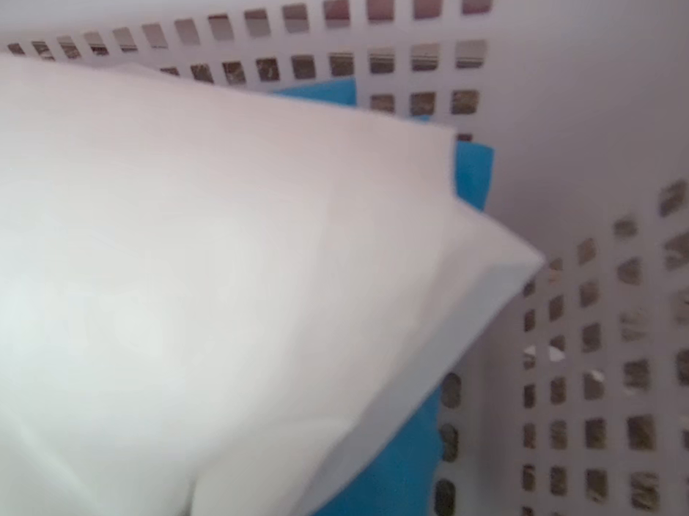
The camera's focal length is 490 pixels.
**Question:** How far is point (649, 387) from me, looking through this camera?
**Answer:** 118 mm

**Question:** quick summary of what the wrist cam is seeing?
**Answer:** A blurry close-up of white and blue sheet-like material in a white plastic basket with holes in its sides.

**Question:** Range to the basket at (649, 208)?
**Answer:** 126 mm

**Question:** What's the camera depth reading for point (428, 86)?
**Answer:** 147 mm

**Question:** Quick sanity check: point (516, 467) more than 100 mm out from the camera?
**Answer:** yes

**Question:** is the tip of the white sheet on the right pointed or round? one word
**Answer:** Pointed

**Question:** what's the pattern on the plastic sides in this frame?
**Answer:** rows of small holes

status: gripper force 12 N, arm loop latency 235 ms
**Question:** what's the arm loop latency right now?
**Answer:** 235 ms

